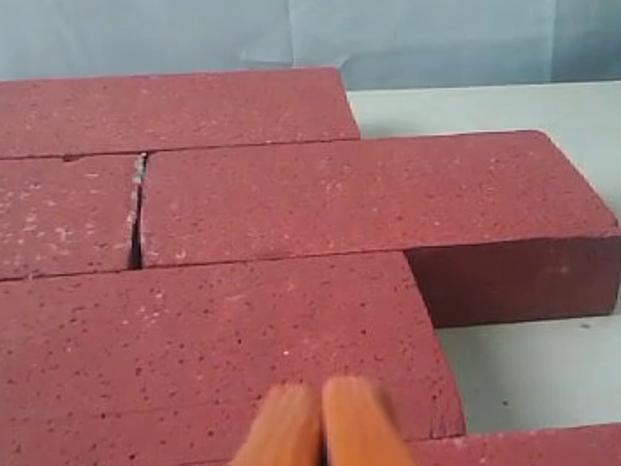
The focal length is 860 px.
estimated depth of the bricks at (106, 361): 0.34 meters
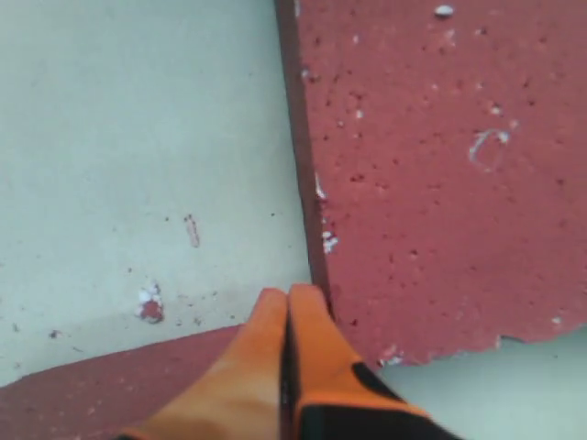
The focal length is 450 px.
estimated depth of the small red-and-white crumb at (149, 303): 0.16 meters
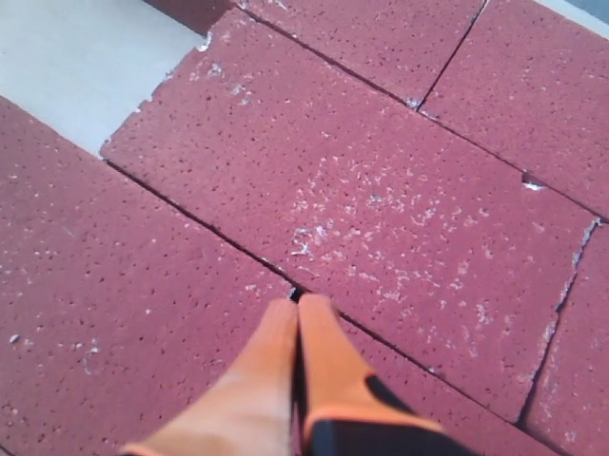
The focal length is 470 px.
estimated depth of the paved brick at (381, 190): 0.25 meters
